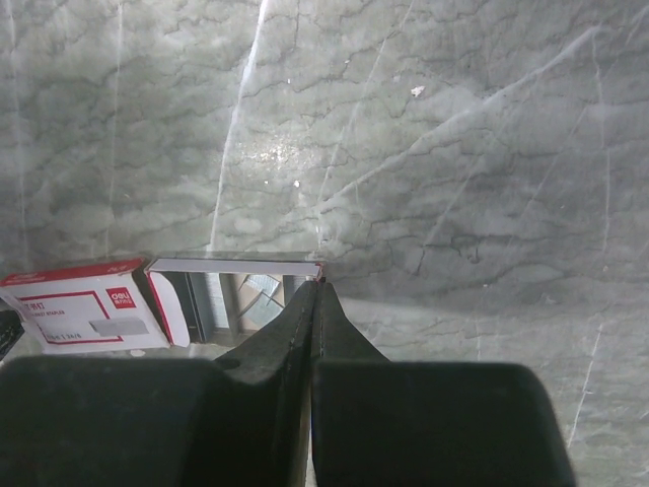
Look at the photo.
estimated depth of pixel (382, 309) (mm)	156
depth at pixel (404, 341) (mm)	163
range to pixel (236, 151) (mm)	132
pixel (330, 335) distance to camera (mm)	93
